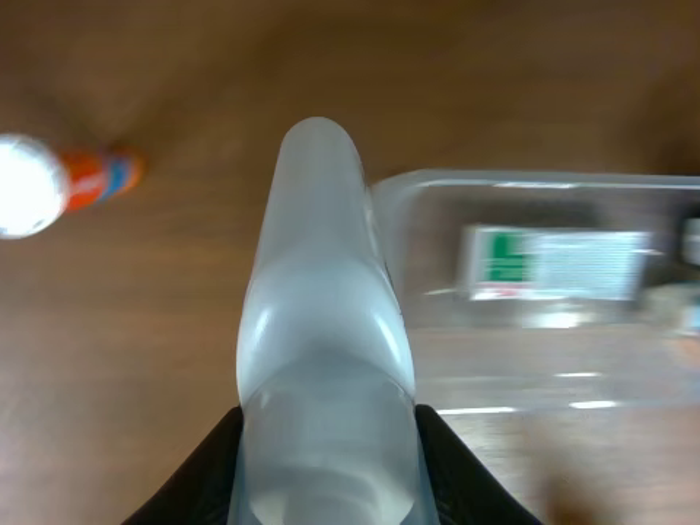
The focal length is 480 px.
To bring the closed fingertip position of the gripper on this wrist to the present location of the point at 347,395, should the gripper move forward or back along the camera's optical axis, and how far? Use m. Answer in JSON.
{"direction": "back", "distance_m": 0.018}

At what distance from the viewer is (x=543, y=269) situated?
1.073 ft

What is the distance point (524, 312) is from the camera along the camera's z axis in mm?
372

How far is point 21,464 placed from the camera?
331 mm

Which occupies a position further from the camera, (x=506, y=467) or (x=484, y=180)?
(x=506, y=467)

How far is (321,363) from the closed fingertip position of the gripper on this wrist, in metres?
0.021

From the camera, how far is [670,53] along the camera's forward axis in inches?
13.53

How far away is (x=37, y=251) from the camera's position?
301 mm

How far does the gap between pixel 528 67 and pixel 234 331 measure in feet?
0.906

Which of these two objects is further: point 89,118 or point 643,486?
point 643,486

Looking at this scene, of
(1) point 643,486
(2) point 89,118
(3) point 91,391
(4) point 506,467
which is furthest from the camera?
(1) point 643,486

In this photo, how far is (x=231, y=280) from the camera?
0.327m

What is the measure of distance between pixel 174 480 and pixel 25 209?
0.499 ft

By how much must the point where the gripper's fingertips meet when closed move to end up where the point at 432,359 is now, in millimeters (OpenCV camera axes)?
(67, 41, 273)

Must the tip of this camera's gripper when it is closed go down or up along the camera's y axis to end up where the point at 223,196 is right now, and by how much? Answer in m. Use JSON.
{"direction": "up", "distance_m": 0.078}

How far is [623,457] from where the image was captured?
0.424 metres

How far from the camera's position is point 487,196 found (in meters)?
0.345

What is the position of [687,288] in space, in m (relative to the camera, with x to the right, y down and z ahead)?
(0.251, 0.019, 0.355)

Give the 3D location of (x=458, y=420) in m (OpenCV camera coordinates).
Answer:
(0.088, 0.129, 0.386)

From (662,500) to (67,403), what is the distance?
51.9 centimetres

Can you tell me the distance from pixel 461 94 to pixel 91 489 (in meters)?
0.392

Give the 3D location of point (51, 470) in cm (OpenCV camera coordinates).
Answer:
(-21.8, 15.2, 33.6)

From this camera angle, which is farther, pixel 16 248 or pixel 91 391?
pixel 91 391

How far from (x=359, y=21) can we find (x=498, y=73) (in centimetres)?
10.1

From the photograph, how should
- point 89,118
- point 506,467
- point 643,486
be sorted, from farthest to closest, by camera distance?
point 643,486 > point 506,467 > point 89,118

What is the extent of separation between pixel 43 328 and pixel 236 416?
293 millimetres

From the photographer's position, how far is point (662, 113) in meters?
0.353
